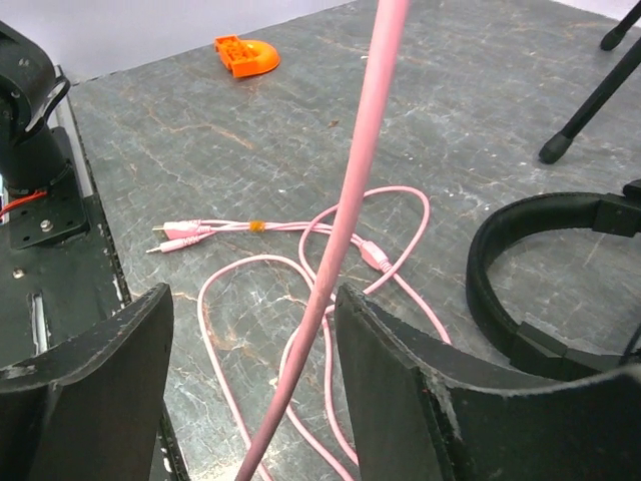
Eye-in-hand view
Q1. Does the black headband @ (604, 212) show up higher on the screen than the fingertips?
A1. yes

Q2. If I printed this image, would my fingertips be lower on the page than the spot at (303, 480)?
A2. no

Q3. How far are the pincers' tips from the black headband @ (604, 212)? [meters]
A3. 0.297m

